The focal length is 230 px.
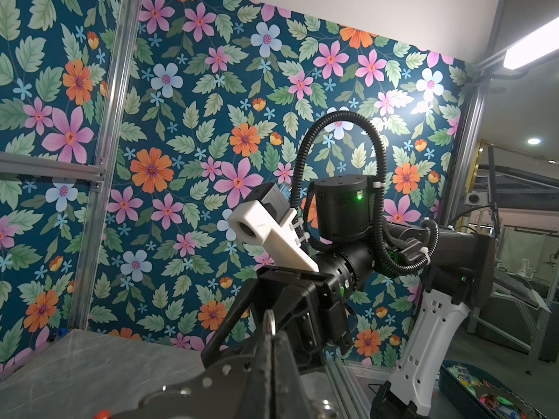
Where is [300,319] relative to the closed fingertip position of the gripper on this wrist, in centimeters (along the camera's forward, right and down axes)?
(8.8, 1.9, 2.8)

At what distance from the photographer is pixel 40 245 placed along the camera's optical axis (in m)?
0.506

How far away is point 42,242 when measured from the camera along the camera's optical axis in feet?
1.680

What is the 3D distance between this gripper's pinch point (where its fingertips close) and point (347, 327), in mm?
130

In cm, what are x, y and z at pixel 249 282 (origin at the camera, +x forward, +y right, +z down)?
(23.8, -3.1, 7.0)

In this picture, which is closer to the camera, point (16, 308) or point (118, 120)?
point (16, 308)

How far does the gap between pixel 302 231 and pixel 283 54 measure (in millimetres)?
632

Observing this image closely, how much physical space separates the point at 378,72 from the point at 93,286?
1022 mm

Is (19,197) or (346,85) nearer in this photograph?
(19,197)

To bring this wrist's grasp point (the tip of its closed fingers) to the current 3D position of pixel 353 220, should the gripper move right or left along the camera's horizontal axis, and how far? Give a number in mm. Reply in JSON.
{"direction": "right", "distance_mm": 79}

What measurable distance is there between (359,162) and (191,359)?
0.696 m

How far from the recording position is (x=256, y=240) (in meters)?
0.202

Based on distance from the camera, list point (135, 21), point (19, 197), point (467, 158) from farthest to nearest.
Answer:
point (467, 158)
point (135, 21)
point (19, 197)

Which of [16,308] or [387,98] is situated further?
[387,98]

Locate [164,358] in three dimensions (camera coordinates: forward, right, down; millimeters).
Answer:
(582, -291, 353)

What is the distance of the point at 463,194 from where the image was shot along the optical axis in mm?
726

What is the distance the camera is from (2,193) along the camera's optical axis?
413 millimetres

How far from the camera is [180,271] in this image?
691mm

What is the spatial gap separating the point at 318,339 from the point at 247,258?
1.782ft

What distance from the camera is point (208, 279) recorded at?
27.63 inches

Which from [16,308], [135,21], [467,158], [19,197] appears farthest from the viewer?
[467,158]

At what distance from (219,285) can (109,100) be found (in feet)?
1.852

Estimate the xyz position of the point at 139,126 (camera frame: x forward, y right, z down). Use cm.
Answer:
(66.0, -39.6, -21.8)

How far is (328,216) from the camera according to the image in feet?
0.835

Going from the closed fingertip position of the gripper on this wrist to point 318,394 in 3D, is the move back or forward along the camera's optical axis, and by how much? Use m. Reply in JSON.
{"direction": "back", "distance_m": 0.030}

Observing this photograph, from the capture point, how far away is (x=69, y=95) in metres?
0.510

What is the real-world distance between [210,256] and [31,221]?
39.6 centimetres
